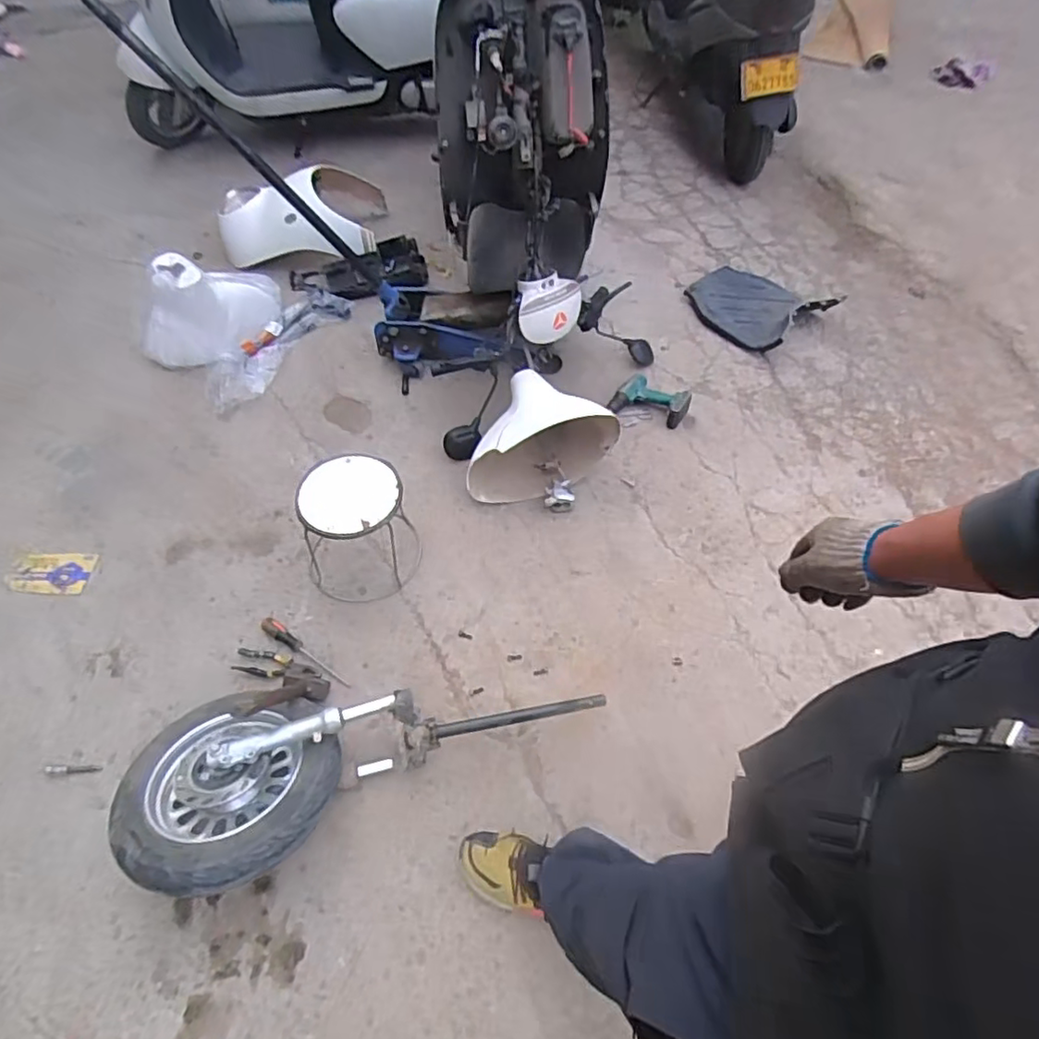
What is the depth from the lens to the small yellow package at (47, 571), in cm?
151.9
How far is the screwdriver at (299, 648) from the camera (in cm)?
132.7
